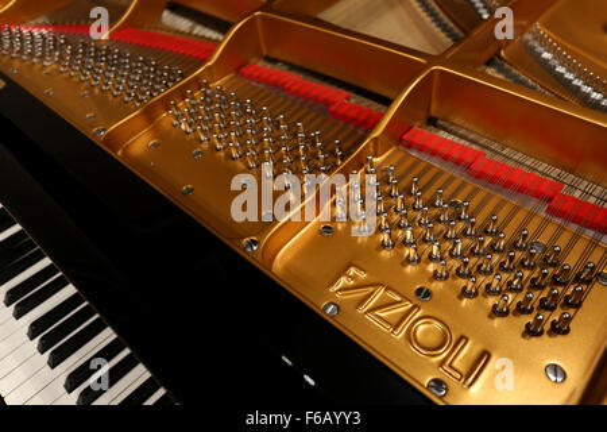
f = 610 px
Input: Estimate how far from the lens the black piano key at column 112, row 380 is. Use cm.
Output: The black piano key at column 112, row 380 sits about 57.1 centimeters away.
Input: What's the camera depth reading for the piano key at column 54, row 377 in cm?
Output: It's 57.8 centimeters away.
Input: Estimate depth: the engraved brand name. Use cm.
Output: Estimated at 50.6 centimeters.
Input: Any idea how far the engraved brand name at column 413, row 326 is from the black piano key at column 112, row 380 in cm?
Output: Close to 28.5 centimeters.
